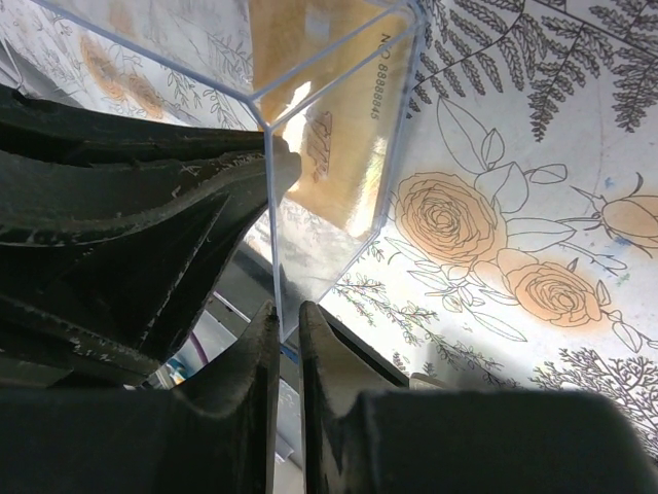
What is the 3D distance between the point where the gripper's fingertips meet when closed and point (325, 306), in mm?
108

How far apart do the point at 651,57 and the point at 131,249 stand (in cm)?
11.9

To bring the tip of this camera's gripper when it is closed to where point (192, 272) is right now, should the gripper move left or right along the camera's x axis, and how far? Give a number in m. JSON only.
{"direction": "left", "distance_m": 0.029}

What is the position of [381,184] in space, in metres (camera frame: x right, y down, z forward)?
(0.019, -0.022, 0.163)

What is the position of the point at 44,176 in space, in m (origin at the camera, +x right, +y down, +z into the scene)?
(-0.048, -0.012, 0.071)

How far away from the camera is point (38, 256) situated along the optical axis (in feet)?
0.245

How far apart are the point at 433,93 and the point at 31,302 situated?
112 mm

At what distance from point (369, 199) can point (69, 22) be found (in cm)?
20.4

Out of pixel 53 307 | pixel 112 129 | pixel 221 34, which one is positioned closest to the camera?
pixel 53 307

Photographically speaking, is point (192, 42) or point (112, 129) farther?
point (192, 42)

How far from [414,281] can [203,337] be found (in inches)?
12.69

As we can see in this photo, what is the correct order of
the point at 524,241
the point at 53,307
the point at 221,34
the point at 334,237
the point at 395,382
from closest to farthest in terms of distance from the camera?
the point at 53,307 → the point at 524,241 → the point at 221,34 → the point at 334,237 → the point at 395,382

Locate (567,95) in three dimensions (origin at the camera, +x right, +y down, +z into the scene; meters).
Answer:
(0.055, -0.035, 0.109)

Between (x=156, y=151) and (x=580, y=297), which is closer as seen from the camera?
(x=156, y=151)

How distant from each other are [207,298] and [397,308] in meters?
0.101

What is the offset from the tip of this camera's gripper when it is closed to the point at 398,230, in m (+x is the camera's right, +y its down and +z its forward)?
(0.040, -0.027, 0.027)

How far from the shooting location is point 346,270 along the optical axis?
0.215 m

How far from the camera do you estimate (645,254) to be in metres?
0.121

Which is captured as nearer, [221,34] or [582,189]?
[582,189]

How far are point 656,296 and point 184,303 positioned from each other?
13.2 cm

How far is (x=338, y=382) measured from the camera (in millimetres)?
79

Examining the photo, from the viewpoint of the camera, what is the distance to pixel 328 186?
0.170m

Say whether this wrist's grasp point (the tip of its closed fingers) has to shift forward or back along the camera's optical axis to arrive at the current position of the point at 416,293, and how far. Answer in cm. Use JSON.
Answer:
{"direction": "forward", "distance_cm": 4.5}

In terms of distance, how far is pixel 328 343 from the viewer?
10.1cm

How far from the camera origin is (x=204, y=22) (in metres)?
0.168

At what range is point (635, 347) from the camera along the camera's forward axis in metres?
0.141

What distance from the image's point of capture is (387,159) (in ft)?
0.506
